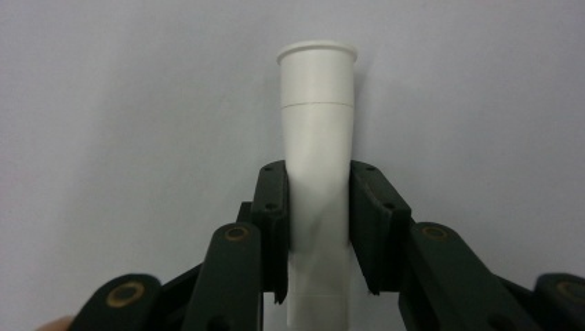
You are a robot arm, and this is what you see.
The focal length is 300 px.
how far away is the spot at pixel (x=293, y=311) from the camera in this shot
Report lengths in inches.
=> 3.3 inches.
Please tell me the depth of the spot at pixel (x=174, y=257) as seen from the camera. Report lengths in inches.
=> 4.8 inches.
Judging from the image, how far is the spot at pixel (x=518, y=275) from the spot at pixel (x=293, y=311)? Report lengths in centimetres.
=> 7.9 centimetres.
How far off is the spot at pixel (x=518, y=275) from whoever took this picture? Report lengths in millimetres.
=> 102 millimetres.
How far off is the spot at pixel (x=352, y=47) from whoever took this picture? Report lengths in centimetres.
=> 7.9 centimetres.
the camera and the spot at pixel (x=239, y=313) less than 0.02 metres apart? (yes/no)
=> No.
